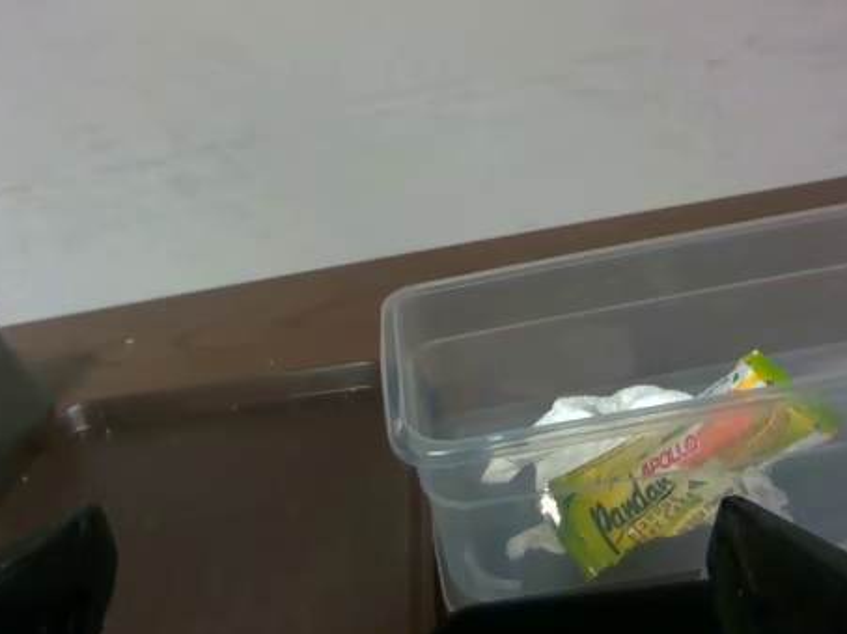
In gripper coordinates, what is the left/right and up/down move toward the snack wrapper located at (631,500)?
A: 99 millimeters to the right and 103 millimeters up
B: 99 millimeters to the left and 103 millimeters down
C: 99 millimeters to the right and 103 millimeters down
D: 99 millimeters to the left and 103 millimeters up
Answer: C: 99 millimeters to the right and 103 millimeters down
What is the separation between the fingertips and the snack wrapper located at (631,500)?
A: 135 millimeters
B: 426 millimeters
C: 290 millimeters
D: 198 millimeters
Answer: D: 198 millimeters
